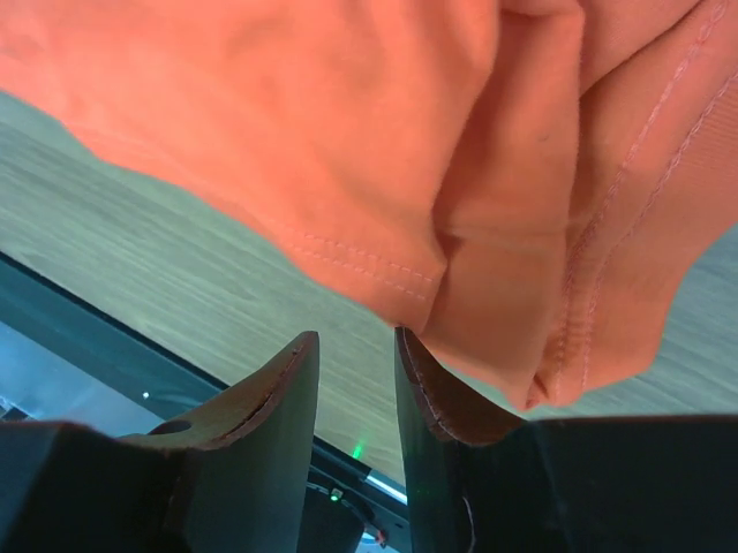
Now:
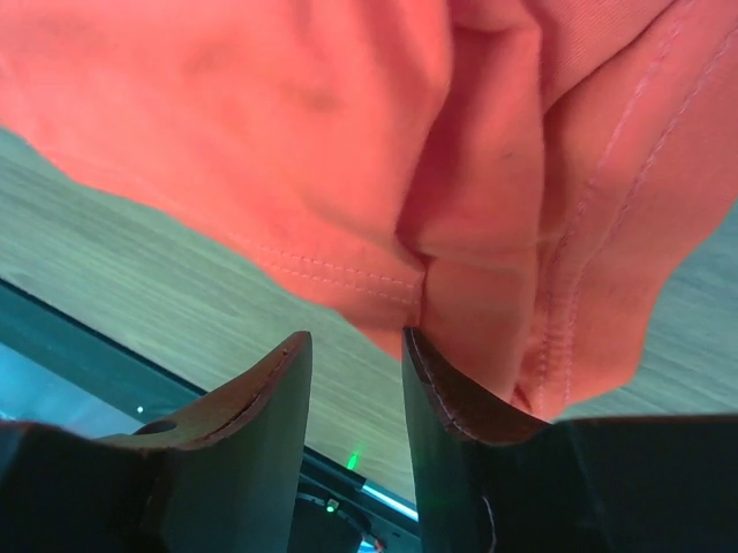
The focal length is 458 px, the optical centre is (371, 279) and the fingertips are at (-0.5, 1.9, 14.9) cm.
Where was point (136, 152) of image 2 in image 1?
[169, 128]
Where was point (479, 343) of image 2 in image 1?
[502, 327]
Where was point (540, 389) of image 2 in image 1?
[557, 376]
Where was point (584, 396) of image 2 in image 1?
[600, 384]
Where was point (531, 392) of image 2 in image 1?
[548, 378]
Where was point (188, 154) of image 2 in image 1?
[221, 131]
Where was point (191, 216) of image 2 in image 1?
[219, 194]
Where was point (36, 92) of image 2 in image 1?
[73, 65]
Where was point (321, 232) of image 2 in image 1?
[348, 215]
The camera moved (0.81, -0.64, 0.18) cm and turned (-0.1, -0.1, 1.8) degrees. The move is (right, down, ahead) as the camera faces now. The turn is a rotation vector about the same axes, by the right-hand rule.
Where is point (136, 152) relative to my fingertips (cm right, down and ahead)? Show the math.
In image 1: (169, 128)
Lens distortion: small
Corrected for the turn = (169, 128) rotated by (0.1, 0.1, -1.8) degrees = (165, 134)
Parallax in x = 165 − 136 = 29 px
Pixels from centre = 165 − 371 = -206 px
Depth = (focal length × move right − pixels from centre × move ahead) / parallax = (458 × 0.81 − (-206) × 0.18) / 29 = (370.98 − (-37.08)) / 29 = 408.06 / 29 = 14.1 cm
Right of the camera = (x − centre x) × depth / focal length = (136 − 371) × 14.1 / 458 = -7.2 cm
Down from the camera = (y − centre y) × depth / focal length = (152 − 279) × 14.1 / 458 = -3.9 cm
Offset = (right, down, depth) − fingertips = (-7.2, -3.9, 14.1) − (-0.5, 1.9, 14.9) = (-6.7, -5.8, -0.8) cm
If I closed now, would that point be between the fingertips? no
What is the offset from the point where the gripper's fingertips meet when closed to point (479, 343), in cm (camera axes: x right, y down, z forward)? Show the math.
In image 1: (502, 327)
Lens distortion: small
Corrected for the turn = (502, 327) rotated by (0.1, 0.1, -1.8) degrees = (504, 322)
Parallax in x = 504 − 479 = 25 px
Pixels from centre = 504 − 371 = 133 px
Depth = (focal length × move right − pixels from centre × move ahead) / parallax = (458 × 0.81 − 133 × 0.18) / 25 = (370.98 − 23.94) / 25 = 347.04 / 25 = 13.9 cm
Right of the camera = (x − centre x) × depth / focal length = (479 − 371) × 13.9 / 458 = 3.3 cm
Down from the camera = (y − centre y) × depth / focal length = (343 − 279) × 13.9 / 458 = 1.9 cm
Offset = (right, down, depth) − fingertips = (3.3, 1.9, 13.9) − (-0.5, 1.9, 14.9) = (3.8, 0.0, -1.0) cm
If I closed now, would that point be between the fingertips? maybe
